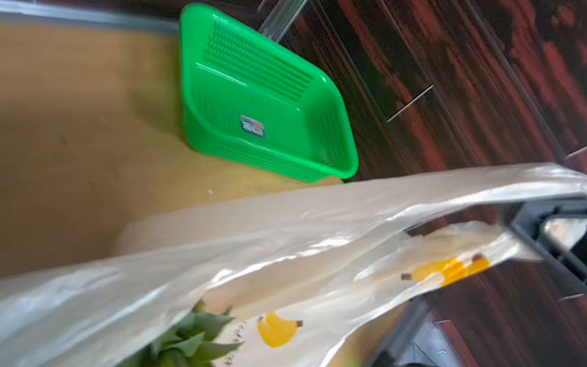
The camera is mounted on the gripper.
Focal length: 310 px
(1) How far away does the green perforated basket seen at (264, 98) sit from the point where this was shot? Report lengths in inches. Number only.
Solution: 28.3
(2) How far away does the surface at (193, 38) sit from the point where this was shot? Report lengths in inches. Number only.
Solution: 22.4
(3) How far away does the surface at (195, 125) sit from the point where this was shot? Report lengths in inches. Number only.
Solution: 18.6
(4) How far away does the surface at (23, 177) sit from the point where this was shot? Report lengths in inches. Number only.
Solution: 14.1
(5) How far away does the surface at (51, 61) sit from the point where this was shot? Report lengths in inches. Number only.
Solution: 17.7
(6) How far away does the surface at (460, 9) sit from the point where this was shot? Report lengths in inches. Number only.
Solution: 24.4
